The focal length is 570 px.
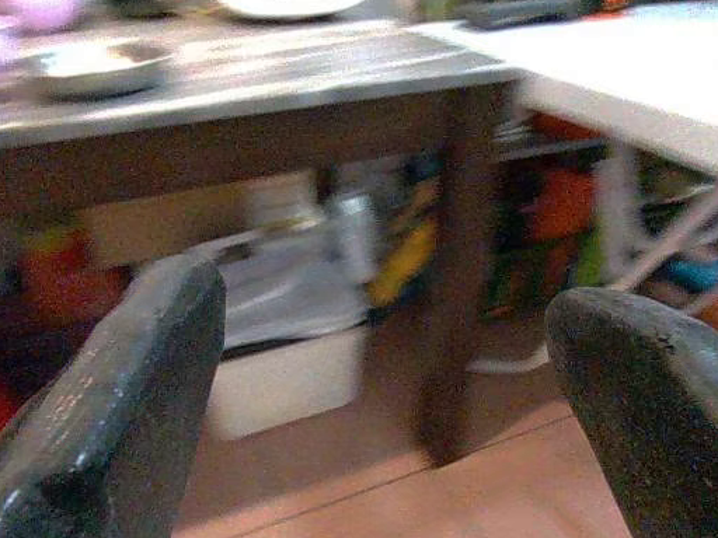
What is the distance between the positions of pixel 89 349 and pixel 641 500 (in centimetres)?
7.6

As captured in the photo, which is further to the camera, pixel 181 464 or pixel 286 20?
pixel 286 20

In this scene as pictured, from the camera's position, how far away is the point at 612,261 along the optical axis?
85.8 cm

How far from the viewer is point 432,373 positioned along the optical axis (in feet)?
2.995

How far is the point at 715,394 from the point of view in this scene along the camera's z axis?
0.066 m

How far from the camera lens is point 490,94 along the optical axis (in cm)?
64.4

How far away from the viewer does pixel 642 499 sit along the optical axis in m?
0.078

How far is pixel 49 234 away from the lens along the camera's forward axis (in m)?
1.022

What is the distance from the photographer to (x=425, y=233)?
1.067 metres

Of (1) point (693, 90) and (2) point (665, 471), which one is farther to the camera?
(1) point (693, 90)

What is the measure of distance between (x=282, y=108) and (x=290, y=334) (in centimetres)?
51.3

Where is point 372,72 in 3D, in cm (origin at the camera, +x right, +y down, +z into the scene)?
(1.4, -21.3, 61.1)

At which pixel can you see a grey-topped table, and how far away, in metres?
(257, 80), 0.584 metres

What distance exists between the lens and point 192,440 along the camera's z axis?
0.086 metres

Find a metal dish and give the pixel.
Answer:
(94, 65)

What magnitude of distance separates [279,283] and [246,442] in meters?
0.306

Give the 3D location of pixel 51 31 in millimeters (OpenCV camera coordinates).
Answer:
(-474, -366, 863)

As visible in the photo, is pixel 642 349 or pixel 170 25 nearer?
pixel 642 349

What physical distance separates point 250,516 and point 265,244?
49.6 centimetres
